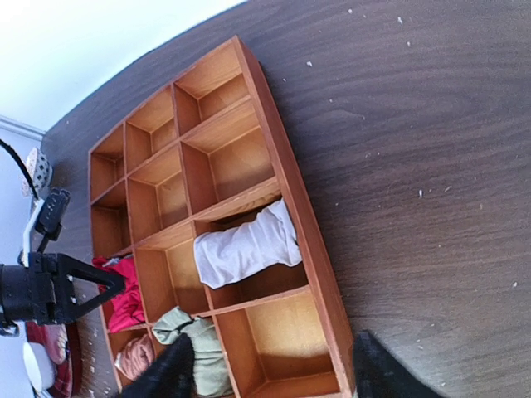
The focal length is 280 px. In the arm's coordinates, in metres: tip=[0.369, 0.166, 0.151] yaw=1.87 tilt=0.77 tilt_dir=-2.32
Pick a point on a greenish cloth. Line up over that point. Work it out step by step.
Greenish cloth: at (211, 375)
Going straight down, the gripper lands at: (347, 299)
Error right in the picture ≈ -0.116 m
Error up in the picture ≈ -0.073 m
Picture right, in the arm's axes = (cos(yaw), sin(yaw)) = (cos(1.87), sin(1.87)) = (-0.295, 0.956)
Picture up, in the arm's axes = (-sin(yaw), cos(yaw)) = (-0.956, -0.295)
Move = error right × picture right + error up × picture up = -0.116 × (-0.295, 0.956) + (-0.073) × (-0.956, -0.295) = (0.104, -0.089) m
Target = tip + move = (0.369, 0.166) + (0.104, -0.089) = (0.473, 0.077) m
Distance to move = √(0.104² + (-0.089)²) = 0.137 m
Already lined up (within 0.02 m)? 0.137 ≥ 0.02, so no
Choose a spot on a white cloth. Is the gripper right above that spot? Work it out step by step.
White cloth: at (231, 254)
Going straight down, the gripper lands at: (347, 299)
Error right in the picture ≈ -0.077 m
Error up in the picture ≈ 0.039 m
Picture right, in the arm's axes = (cos(yaw), sin(yaw)) = (cos(1.87), sin(1.87)) = (-0.295, 0.956)
Picture up, in the arm's axes = (-sin(yaw), cos(yaw)) = (-0.956, -0.295)
Move = error right × picture right + error up × picture up = -0.077 × (-0.295, 0.956) + 0.039 × (-0.956, -0.295) = (-0.015, -0.085) m
Target = tip + move = (0.369, 0.166) + (-0.015, -0.085) = (0.354, 0.081) m
Distance to move = √((-0.015)² + (-0.085)²) = 0.086 m
Lined up (within 0.02 m)? 0.086 ≥ 0.02, so no
